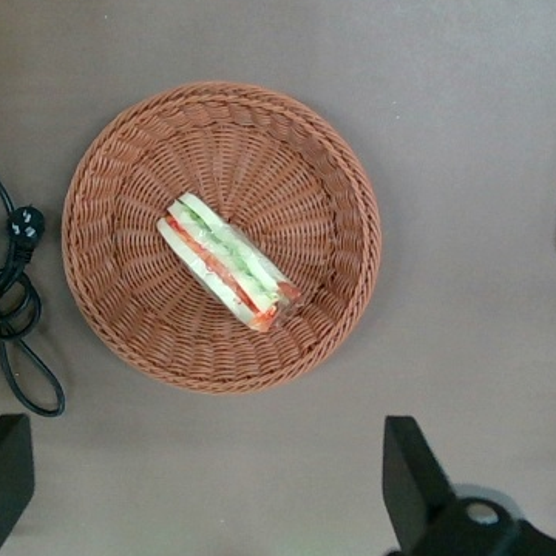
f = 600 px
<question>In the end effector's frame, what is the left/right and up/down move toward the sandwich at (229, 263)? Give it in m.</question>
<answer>left: 0.010 m and down: 0.032 m</answer>
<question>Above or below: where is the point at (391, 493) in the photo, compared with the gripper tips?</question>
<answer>below</answer>
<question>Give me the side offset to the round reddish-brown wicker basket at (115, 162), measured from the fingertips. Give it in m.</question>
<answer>left: 0.118 m</answer>
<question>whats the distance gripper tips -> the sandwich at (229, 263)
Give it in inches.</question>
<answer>roughly 13.8 in</answer>
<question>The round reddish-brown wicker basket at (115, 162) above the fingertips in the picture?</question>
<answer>yes</answer>
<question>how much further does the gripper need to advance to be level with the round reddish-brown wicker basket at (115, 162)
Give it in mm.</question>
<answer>roughly 409 mm</answer>
